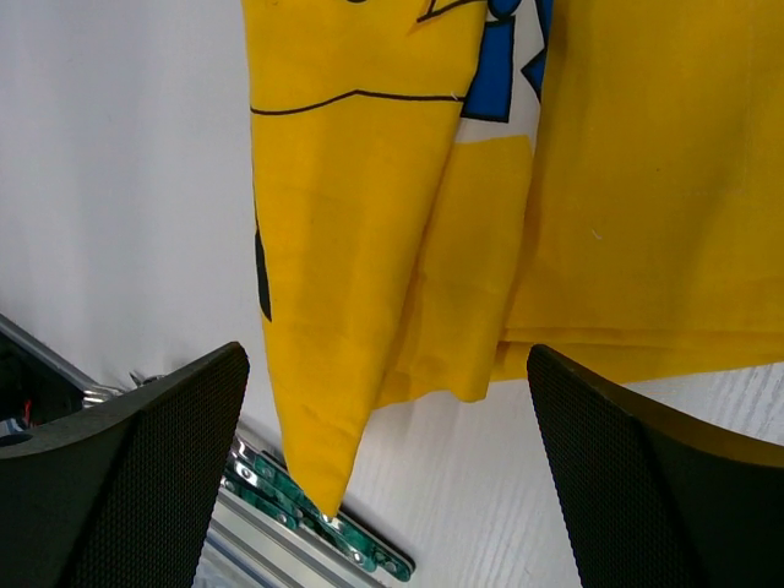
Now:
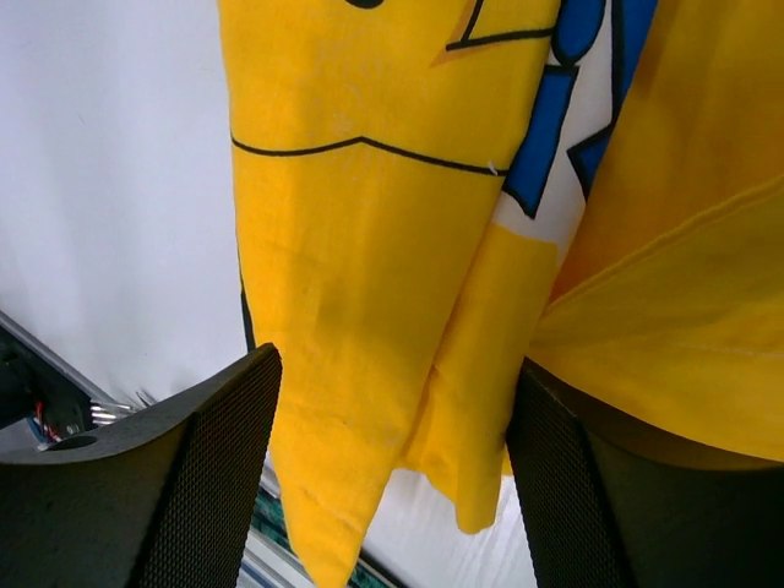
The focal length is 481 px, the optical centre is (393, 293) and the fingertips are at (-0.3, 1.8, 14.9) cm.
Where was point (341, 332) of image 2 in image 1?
[338, 251]
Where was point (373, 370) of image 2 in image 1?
[364, 279]
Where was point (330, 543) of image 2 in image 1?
[328, 454]
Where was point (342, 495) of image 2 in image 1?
[339, 403]
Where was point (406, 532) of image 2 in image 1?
[390, 478]
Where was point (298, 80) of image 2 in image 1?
[307, 57]
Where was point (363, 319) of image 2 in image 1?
[356, 235]
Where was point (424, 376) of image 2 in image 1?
[408, 275]
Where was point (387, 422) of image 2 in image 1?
[378, 324]
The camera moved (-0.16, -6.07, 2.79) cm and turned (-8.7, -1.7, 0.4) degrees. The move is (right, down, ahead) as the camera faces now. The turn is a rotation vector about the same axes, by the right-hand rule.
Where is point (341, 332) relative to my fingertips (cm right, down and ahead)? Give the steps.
In image 1: (338, 251)
Lens distortion: small
Without the rotation = (338, 251) rotated by (8.7, 1.7, -0.4) degrees = (351, 176)
Disparity in y = 176 − 332 = -156 px
Pixels from centre = 176 − 293 = -117 px
Depth = (focal length × move down − pixels from centre × move ahead) ÷ disparity = (481 × (-6.07) − (-117) × 2.79) ÷ (-156) = (-2919.67 − (-326.43)) ÷ (-156) = -2593.24 ÷ (-156) = 16.6 cm
Right of the camera = (x − centre x) × depth ÷ focal length = (341 − 393) × 16.6 ÷ 481 = -1.8 cm
Down from the camera = (y − centre y) × depth ÷ focal length = (332 − 293) × 16.6 ÷ 481 = 1.3 cm
From the fingertips = (right, down, depth) − fingertips = (-1.8, 1.3, 16.6) − (-0.3, 1.8, 14.9) = (-1.5, -0.5, 1.7) cm
Between the fingers? maybe
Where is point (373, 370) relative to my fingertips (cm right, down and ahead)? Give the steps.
In image 1: (364, 279)
Lens distortion: small
Without the rotation = (364, 279) rotated by (8.7, 1.7, -0.4) degrees = (378, 205)
Disparity in y = 205 − 370 = -165 px
Pixels from centre = 205 − 293 = -88 px
Depth = (focal length × move down − pixels from centre × move ahead) ÷ disparity = (481 × (-6.07) − (-88) × 2.79) ÷ (-165) = (-2919.67 − (-245.52)) ÷ (-165) = -2674.15 ÷ (-165) = 16.2 cm
Right of the camera = (x − centre x) × depth ÷ focal length = (373 − 393) × 16.2 ÷ 481 = -0.7 cm
Down from the camera = (y − centre y) × depth ÷ focal length = (370 − 293) × 16.2 ÷ 481 = 2.6 cm
From the fingertips = (right, down, depth) − fingertips = (-0.7, 2.6, 16.2) − (-0.3, 1.8, 14.9) = (-0.4, 0.8, 1.3) cm
Between the fingers? maybe
